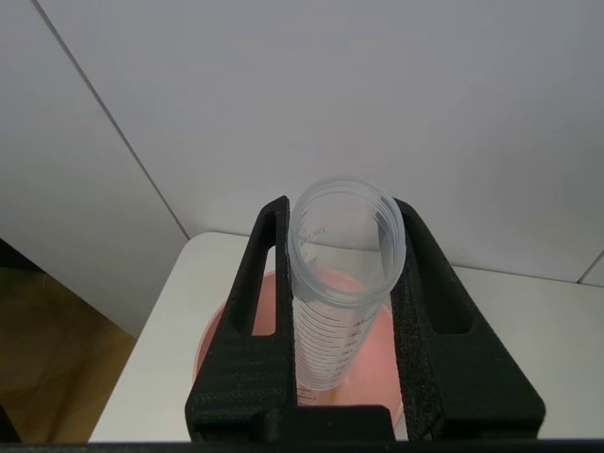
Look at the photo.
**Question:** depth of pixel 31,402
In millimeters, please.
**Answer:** approx. 1213 mm

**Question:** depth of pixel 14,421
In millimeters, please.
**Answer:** approx. 1188 mm

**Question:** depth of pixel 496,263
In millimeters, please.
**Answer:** approx. 370 mm

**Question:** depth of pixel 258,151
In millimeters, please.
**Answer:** approx. 324 mm

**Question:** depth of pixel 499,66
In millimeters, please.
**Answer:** approx. 218 mm

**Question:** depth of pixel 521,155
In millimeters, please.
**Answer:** approx. 264 mm

